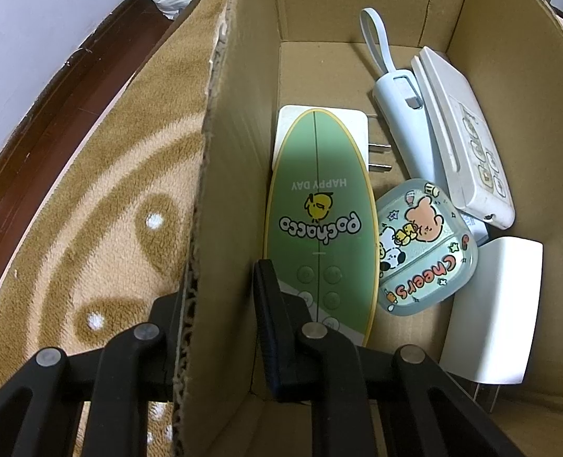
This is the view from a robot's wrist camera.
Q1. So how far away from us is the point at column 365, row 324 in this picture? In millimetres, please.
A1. 138 mm.

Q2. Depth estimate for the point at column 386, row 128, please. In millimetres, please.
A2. 187 mm.

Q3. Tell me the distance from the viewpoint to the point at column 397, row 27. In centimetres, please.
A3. 19 cm.

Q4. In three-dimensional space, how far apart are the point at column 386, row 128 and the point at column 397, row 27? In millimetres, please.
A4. 81 mm.

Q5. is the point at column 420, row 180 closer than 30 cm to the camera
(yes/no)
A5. Yes.

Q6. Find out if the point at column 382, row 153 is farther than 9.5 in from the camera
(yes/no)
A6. No.

